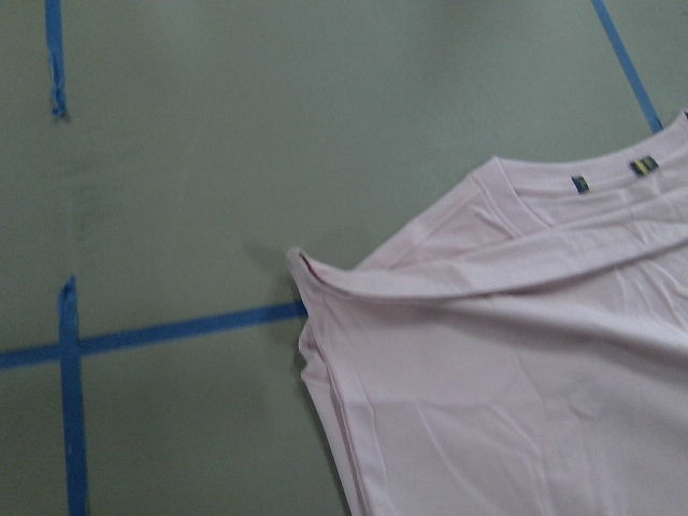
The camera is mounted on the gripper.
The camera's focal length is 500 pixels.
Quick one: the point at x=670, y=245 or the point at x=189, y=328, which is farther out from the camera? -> the point at x=670, y=245
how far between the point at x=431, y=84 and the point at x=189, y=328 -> ~23.6 cm
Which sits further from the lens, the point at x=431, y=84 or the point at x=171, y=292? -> the point at x=431, y=84
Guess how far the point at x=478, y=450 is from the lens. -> ~28.1 cm
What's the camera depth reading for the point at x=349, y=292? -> ~29.8 cm
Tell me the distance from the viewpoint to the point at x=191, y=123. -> ~32.8 cm
